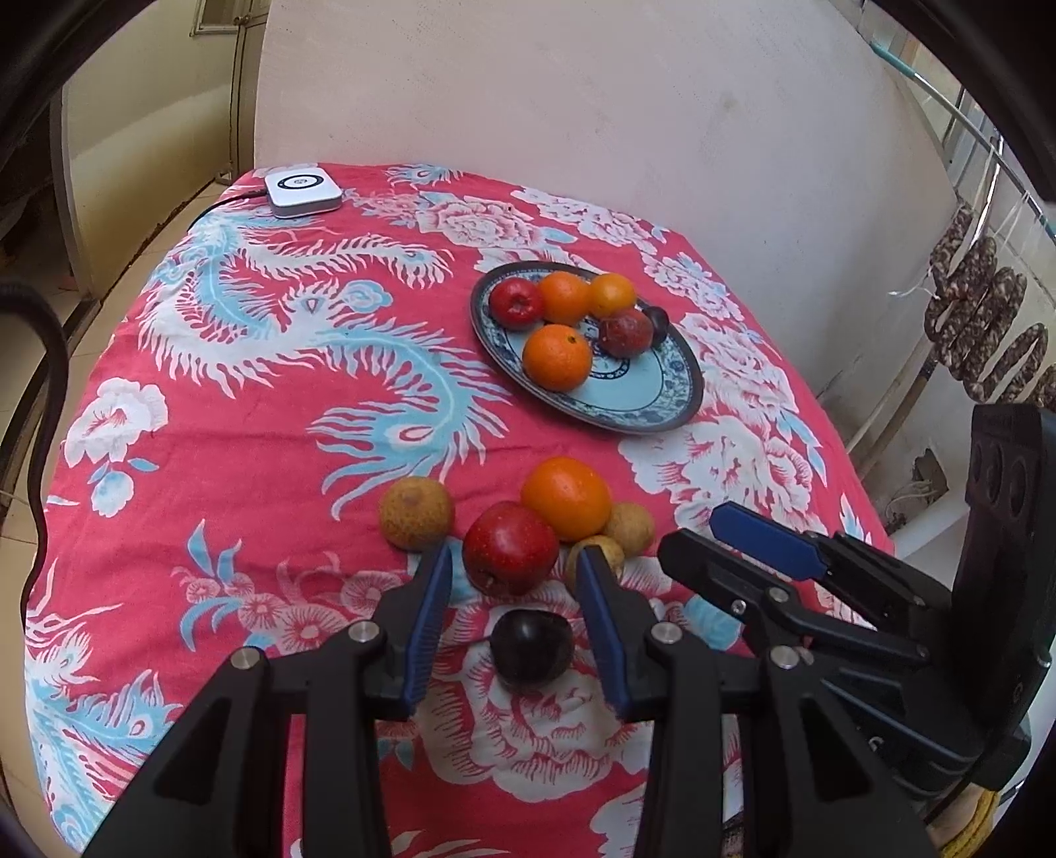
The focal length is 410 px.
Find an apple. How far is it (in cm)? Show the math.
Position in the image: (510, 550)
Endpoints: (474, 586), (542, 518)
Apparent size = sqrt((542 - 474)^2 + (586 - 518)^2) = 96 px
Physical size ≈ 3.1 cm
Distance = focal length * physical size / apparent size = 410 * 3.1 / 96 = 13.2 cm
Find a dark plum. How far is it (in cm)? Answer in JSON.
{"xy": [532, 647], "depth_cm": 10.9}
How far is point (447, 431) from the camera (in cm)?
17.3
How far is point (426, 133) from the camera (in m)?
0.322
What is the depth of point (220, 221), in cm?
22.6
